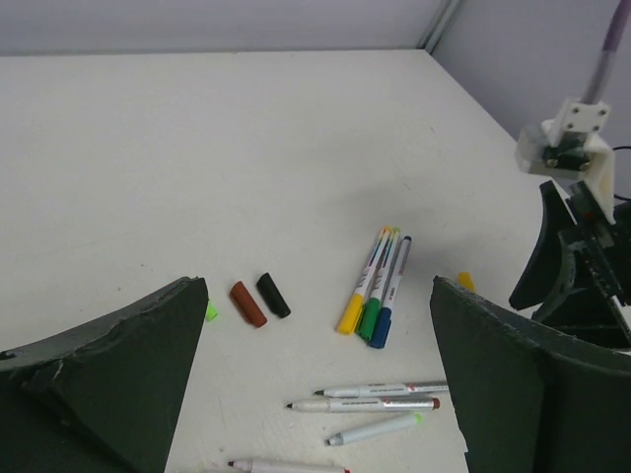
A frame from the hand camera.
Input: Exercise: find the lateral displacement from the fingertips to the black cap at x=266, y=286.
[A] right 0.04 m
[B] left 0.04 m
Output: [B] left 0.04 m
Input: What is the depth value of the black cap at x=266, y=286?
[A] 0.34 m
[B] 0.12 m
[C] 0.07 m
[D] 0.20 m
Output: [A] 0.34 m
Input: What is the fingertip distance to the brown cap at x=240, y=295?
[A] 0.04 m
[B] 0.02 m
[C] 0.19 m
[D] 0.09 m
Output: [C] 0.19 m
